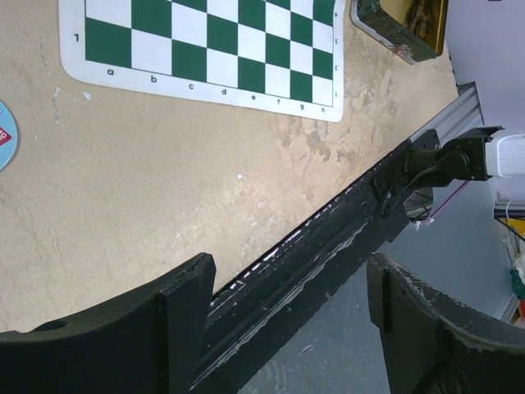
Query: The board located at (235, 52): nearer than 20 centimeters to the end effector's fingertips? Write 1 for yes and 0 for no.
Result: 0
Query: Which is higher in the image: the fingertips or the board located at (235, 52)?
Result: the board located at (235, 52)
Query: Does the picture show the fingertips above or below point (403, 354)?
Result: above
